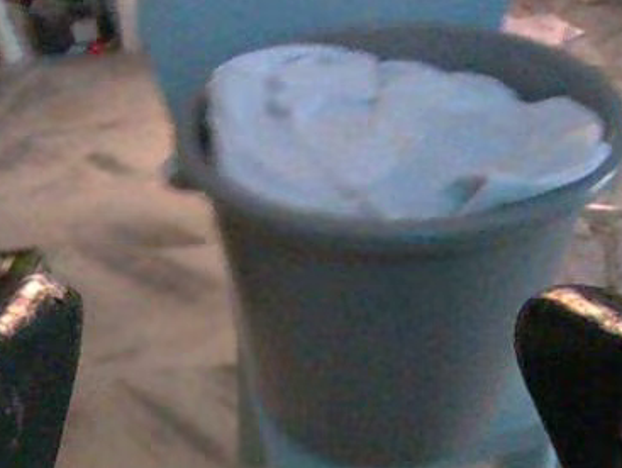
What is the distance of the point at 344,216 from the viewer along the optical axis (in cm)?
38.8

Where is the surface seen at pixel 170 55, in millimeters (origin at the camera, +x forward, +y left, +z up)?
(643, 133, 168)

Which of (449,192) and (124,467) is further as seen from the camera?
(124,467)

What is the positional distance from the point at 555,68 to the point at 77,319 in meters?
0.537

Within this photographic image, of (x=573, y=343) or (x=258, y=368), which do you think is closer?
(x=573, y=343)

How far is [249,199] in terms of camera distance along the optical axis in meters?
0.408

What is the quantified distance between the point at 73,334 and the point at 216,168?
1.254ft

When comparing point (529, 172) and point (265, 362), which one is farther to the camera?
point (265, 362)

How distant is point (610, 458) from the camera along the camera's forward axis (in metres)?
0.080

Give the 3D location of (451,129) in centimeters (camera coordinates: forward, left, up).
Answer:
(49.2, -9.8, 7.3)

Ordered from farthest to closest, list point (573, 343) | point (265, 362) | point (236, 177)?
point (265, 362)
point (236, 177)
point (573, 343)

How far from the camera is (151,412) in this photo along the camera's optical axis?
1038mm

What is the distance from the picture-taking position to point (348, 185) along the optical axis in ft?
1.413

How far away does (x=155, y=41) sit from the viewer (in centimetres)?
63.5

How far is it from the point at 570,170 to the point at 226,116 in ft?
0.766

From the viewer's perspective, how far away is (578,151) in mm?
421

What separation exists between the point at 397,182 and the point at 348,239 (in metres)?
0.061

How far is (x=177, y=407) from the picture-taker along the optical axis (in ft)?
3.421

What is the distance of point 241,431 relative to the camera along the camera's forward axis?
3.293ft

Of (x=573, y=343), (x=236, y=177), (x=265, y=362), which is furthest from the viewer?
(x=265, y=362)

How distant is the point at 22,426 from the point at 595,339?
0.069 m

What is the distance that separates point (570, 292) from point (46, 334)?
0.235 ft

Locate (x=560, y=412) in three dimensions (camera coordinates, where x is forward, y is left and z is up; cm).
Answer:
(9.3, -3.3, -2.4)
